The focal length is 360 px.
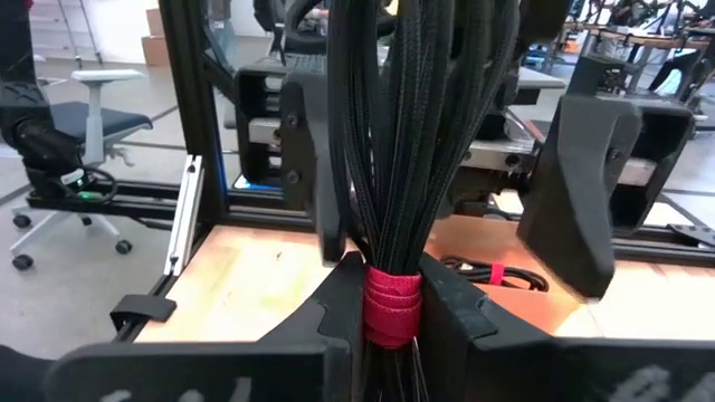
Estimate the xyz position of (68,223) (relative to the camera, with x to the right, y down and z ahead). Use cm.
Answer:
(-141.0, 9.7, 177.5)

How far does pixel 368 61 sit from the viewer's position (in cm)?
7.6

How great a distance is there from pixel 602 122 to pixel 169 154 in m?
2.886

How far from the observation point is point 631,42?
164.12 inches

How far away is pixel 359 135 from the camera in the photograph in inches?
3.20

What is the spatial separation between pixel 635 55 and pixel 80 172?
5468mm

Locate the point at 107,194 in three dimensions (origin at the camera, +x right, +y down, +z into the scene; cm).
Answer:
(-36.9, -1.4, 54.0)

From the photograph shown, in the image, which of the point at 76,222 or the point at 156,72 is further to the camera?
the point at 156,72

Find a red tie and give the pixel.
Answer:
(392, 307)

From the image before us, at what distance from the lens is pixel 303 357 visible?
0.035 metres

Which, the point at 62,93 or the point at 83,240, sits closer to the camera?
the point at 83,240

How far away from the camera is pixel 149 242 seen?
1.696 meters

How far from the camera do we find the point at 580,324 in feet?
1.308

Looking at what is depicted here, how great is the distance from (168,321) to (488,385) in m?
0.392

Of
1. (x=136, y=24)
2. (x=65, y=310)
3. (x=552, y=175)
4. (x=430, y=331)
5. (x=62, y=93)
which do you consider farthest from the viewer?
(x=136, y=24)

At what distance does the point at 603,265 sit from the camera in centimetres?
8.8

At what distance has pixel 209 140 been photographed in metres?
0.458

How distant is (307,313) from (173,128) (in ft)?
11.132
